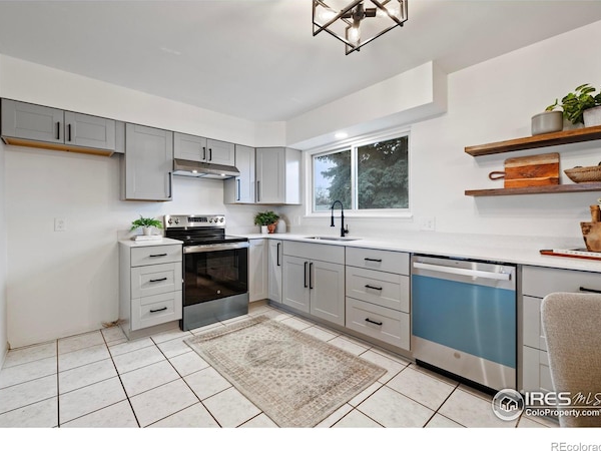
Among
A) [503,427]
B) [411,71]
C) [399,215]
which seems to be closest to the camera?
[503,427]

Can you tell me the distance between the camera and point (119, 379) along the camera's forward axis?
6.49 feet

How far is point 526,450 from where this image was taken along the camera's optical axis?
0.75m

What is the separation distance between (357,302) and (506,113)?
1.93 meters

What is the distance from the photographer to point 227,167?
3398mm

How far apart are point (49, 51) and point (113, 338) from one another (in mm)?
2454

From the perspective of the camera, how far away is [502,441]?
2.55 ft

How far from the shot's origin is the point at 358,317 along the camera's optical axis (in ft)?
8.42

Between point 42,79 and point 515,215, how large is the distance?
3996mm

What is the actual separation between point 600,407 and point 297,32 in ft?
7.62

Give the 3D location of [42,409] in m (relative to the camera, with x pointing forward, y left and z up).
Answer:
(1.66, 1.52, -1.08)

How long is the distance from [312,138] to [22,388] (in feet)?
10.8

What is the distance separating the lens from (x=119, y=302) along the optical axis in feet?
9.70

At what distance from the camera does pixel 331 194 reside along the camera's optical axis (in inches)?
149

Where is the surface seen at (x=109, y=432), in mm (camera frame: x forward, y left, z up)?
(864, 584, -632)

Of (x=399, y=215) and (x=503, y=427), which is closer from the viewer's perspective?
(x=503, y=427)

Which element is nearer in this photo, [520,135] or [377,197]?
[520,135]

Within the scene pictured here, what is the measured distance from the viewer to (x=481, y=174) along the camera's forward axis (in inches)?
94.9

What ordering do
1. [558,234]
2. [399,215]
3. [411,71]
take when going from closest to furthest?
1. [558,234]
2. [411,71]
3. [399,215]

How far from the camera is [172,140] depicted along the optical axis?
10.1ft

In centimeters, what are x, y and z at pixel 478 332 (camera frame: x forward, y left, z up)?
(190, -116, -70)

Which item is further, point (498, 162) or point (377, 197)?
point (377, 197)

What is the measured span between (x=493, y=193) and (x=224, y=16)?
7.46 ft
